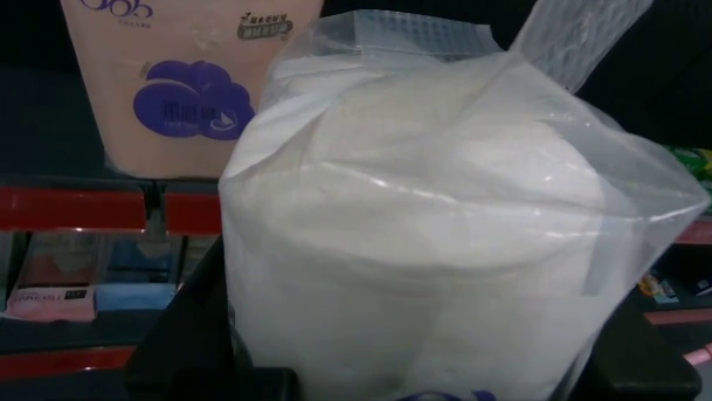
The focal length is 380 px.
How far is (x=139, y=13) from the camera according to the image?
21.0 centimetres

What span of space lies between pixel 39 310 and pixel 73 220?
0.393m

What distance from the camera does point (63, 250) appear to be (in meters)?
0.622

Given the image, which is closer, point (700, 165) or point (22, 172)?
point (22, 172)

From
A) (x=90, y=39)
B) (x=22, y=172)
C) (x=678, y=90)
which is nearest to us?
(x=90, y=39)

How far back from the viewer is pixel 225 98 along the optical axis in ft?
0.854

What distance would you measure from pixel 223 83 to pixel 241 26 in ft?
0.138

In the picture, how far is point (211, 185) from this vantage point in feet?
1.063

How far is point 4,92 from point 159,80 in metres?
0.201

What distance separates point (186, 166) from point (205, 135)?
1.48 inches

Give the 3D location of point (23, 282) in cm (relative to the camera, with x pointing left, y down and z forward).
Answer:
(51.3, 12.6, 58.2)

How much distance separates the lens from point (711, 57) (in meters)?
0.722

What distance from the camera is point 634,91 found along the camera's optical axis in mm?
756

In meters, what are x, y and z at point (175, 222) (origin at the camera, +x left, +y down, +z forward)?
(0.155, 0.019, 0.327)

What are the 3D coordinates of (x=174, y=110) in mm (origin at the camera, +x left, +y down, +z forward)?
(125, -62, 262)

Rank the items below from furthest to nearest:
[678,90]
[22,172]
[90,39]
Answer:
[678,90] > [22,172] > [90,39]

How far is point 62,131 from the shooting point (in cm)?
32.4

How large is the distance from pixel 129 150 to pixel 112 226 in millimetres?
81

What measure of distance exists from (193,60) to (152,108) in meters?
0.051

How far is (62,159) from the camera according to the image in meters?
0.310

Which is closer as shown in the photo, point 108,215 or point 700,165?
point 108,215

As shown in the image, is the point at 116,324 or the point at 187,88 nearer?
the point at 187,88

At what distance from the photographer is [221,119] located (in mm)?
274
